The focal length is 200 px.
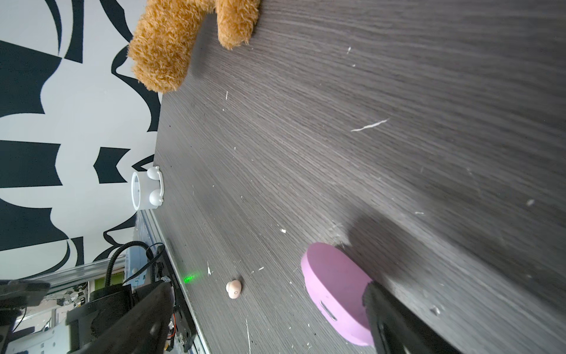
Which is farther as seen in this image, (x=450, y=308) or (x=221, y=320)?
(x=221, y=320)

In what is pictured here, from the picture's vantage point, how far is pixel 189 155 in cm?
34.8

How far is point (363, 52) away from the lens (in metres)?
0.141

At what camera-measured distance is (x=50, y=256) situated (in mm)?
532

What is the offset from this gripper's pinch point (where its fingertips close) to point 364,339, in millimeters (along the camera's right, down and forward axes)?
(50, 28, 8)

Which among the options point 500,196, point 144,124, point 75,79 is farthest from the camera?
point 144,124

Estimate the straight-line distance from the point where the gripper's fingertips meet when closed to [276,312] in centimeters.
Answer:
14.2

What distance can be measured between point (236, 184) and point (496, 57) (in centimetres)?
22.8

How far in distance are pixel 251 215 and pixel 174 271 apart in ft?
0.951

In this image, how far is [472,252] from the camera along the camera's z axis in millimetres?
105

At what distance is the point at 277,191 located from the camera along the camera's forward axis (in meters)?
0.204

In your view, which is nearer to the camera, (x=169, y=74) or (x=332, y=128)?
(x=332, y=128)

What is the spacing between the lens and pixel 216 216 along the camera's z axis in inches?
11.44

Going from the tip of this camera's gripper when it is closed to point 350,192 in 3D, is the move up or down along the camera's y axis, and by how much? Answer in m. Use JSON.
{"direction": "up", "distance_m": 0.040}

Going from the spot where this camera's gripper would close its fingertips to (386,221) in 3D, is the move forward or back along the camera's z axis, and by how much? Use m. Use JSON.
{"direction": "forward", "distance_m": 0.040}

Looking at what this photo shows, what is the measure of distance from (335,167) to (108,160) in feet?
1.891

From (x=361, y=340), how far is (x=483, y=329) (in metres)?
0.064

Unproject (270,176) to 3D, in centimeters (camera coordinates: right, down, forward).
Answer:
(0.0, -0.2, 21.0)

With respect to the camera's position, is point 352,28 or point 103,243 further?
point 103,243

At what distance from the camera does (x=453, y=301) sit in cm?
11.2

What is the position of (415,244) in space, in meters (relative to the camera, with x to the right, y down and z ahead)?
(0.090, 0.038, 0.123)

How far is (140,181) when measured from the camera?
1.460 ft

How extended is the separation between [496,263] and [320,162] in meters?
0.113

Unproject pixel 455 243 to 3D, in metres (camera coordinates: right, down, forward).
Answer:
(0.103, 0.034, 0.110)

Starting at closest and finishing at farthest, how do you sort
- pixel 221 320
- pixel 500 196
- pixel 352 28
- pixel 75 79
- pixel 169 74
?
pixel 500 196
pixel 352 28
pixel 169 74
pixel 221 320
pixel 75 79

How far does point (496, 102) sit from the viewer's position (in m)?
0.098

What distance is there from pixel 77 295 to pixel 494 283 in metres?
0.898
